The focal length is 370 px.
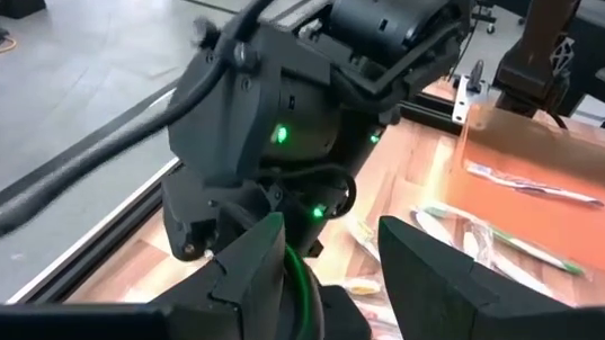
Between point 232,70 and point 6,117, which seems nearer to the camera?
point 232,70

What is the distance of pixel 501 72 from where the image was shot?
50.7 centimetres

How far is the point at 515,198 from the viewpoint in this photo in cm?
42.6

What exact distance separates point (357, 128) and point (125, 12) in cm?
328.3

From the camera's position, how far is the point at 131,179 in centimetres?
158.6

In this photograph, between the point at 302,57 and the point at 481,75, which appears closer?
the point at 302,57

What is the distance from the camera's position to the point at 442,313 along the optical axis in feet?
0.23

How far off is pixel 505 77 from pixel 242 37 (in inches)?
18.69

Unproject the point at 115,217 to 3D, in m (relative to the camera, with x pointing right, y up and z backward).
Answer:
(-0.193, -0.049, -0.374)

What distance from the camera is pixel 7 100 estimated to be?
6.227 ft

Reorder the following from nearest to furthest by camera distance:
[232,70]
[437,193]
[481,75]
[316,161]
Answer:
[232,70]
[316,161]
[437,193]
[481,75]

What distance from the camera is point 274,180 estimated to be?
0.18 metres

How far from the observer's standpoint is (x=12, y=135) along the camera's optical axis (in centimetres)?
171.1

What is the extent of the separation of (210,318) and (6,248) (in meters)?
1.63

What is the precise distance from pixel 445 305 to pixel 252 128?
102 millimetres

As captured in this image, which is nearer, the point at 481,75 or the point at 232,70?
the point at 232,70

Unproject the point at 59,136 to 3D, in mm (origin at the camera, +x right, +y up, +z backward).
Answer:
(-1179, 161, -1741)

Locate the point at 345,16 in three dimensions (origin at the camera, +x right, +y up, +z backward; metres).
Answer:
(0.022, 0.078, -0.185)

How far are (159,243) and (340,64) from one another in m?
0.29

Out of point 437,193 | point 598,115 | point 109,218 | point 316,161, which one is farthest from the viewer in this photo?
point 598,115

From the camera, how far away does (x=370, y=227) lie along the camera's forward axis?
0.42 m

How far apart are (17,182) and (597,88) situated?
6.450ft

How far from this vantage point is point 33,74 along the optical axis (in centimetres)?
209.8
